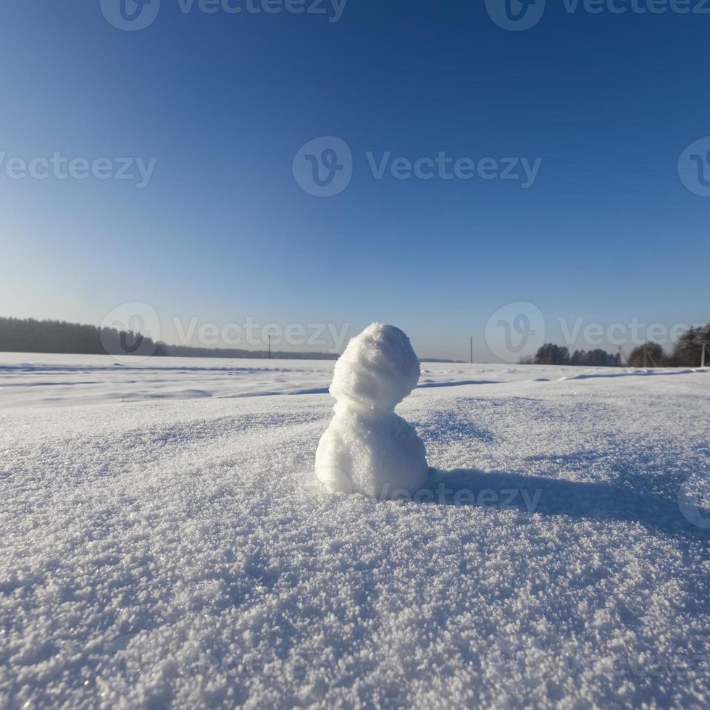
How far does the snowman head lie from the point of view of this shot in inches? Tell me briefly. Around 27.3 inches.
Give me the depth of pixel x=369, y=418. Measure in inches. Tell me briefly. 28.1 inches or so.
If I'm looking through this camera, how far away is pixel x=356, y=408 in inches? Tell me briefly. Depth: 28.2 inches.
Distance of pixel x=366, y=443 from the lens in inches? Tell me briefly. Roughly 26.8 inches.
